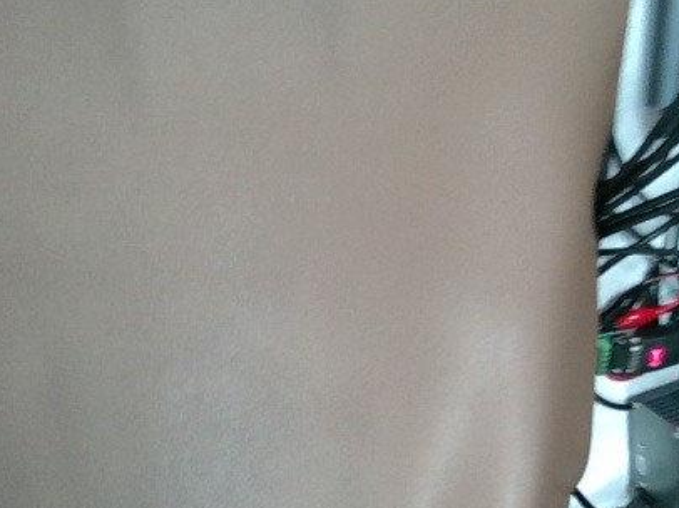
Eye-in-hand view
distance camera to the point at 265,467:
38.8 cm
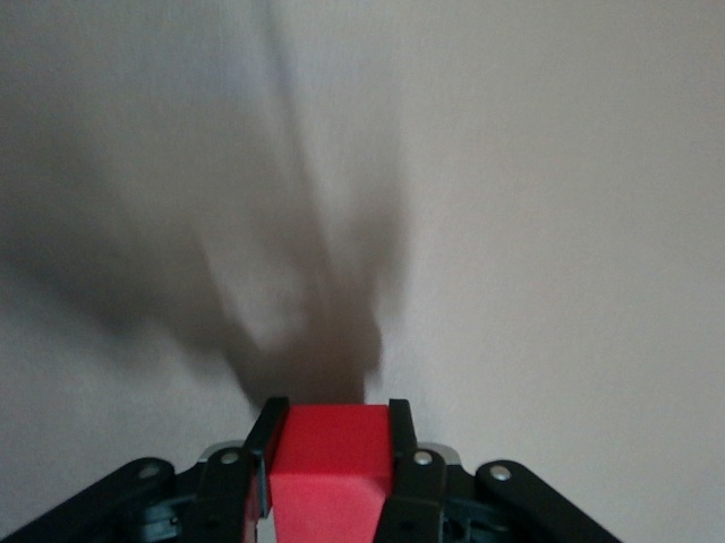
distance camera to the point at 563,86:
15.0 cm
